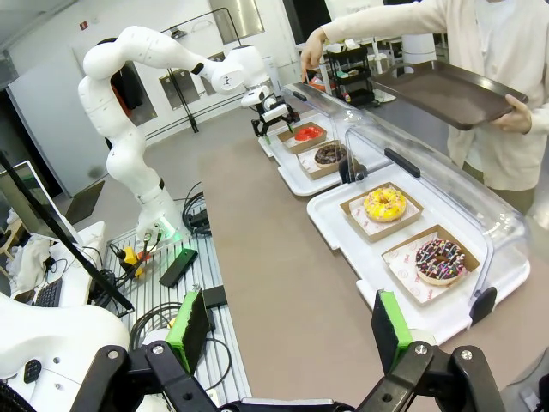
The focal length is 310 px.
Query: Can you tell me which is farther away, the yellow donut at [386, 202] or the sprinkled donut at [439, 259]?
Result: The yellow donut
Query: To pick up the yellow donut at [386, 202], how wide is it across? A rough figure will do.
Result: 91 millimetres
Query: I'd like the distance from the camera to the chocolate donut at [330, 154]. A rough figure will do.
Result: 888 millimetres
